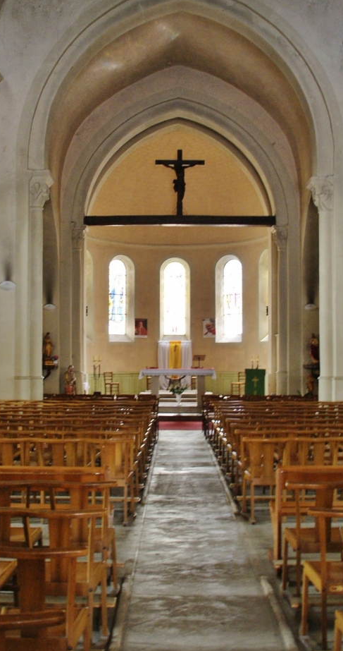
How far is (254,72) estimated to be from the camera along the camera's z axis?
18394 mm

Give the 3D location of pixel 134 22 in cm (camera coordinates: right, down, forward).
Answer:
(-77, -633, 1628)

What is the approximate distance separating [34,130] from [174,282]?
14.7 metres

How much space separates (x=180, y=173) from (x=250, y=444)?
15694mm

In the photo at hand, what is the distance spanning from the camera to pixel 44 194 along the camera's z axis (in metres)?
15.4

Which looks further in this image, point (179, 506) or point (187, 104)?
point (187, 104)

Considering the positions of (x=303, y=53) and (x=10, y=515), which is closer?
(x=10, y=515)

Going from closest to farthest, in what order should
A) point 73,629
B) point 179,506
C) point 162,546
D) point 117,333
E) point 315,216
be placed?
1. point 73,629
2. point 162,546
3. point 179,506
4. point 315,216
5. point 117,333

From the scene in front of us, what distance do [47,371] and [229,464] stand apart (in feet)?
29.9

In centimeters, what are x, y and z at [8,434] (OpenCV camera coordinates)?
(-150, 101, 727)

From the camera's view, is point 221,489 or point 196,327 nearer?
point 221,489

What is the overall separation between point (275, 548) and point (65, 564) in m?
2.35

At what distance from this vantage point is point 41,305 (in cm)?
1547

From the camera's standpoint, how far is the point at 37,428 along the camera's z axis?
8.20 meters

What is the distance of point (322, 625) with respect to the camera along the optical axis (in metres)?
4.04

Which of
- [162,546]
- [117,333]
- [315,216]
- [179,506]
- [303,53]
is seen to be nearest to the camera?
[162,546]

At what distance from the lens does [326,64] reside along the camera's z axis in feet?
50.3

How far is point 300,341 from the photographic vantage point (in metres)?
20.0

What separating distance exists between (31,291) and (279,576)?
35.2 feet

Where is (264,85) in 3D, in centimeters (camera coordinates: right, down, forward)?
(220, -568, 1852)

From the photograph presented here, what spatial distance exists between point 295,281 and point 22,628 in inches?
733

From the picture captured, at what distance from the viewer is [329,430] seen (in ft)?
25.2

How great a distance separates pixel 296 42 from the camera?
1535 cm
